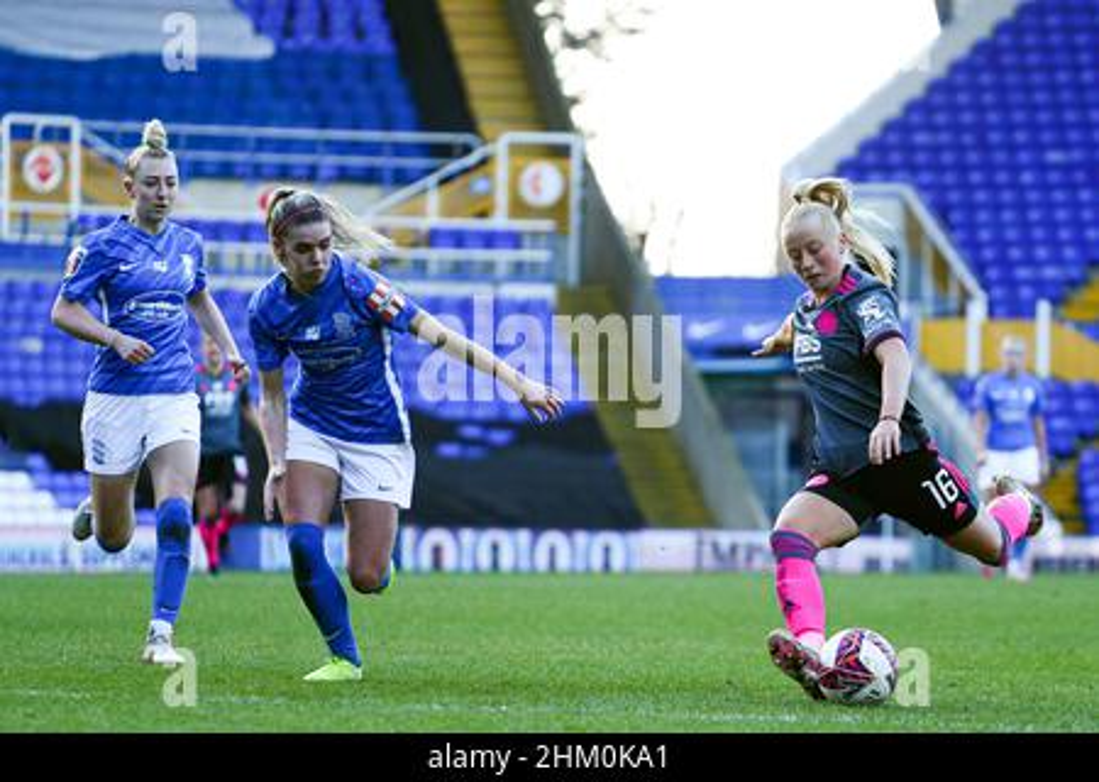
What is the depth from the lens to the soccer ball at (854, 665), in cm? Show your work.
Edges: (823, 665), (898, 665)
Physical size parallel to the image plane ≈ 28.3 cm
Size in the image = 898 − 823 = 75 px
Focal length ≈ 5010 px
Depth = focal length × physical size ÷ size in the image = 5010 × 28.3 ÷ 75 = 1890.4 cm
